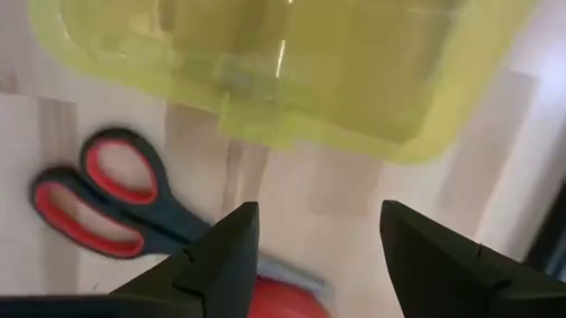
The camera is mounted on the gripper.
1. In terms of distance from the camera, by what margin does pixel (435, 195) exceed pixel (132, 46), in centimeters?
6.1
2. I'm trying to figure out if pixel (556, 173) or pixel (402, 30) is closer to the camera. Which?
pixel (402, 30)
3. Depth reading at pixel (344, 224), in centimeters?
24.5
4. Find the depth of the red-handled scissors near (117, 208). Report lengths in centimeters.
21.7
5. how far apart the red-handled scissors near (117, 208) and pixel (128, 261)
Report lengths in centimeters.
4.1
